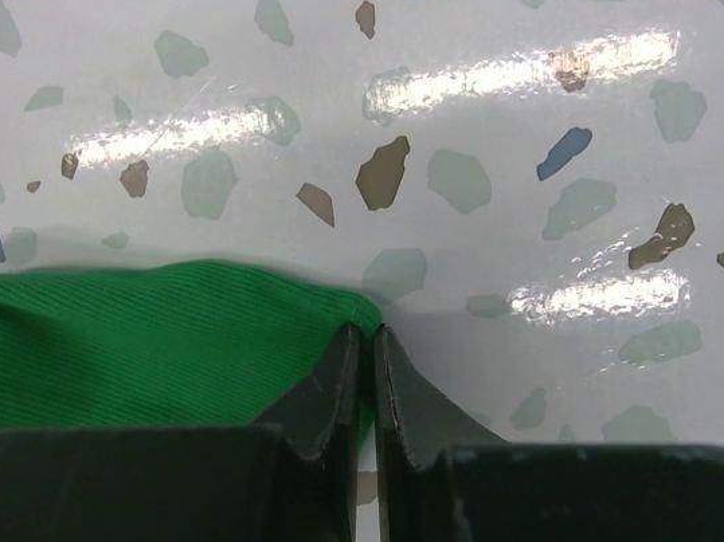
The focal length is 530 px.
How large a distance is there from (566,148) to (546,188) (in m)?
0.011

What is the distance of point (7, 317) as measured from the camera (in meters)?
0.143

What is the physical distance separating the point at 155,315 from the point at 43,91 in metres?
0.072

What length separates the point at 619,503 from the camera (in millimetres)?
30

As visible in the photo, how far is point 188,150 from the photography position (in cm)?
14.8

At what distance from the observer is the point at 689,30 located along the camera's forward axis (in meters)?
0.121

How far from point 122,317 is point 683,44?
16.0 cm

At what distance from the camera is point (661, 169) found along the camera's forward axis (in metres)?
0.129

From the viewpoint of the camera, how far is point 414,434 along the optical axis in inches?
3.02

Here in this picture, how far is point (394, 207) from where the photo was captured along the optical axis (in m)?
0.143

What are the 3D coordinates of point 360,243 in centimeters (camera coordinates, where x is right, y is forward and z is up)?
(0.0, 14.6, 0.8)

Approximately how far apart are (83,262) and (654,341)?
16.6 cm

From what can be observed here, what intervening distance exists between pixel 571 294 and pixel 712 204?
4.0cm

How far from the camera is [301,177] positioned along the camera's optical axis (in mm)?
145

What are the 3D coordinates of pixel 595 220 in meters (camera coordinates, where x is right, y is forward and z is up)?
(0.060, 0.135, 0.013)

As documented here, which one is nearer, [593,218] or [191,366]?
[593,218]

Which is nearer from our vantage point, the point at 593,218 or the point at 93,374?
the point at 593,218

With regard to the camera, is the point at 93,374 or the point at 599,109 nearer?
the point at 599,109

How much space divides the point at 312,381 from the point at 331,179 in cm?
6.2

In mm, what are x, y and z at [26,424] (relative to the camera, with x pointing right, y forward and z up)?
(-93, 145, -42)

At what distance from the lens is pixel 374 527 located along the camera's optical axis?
0.167 m
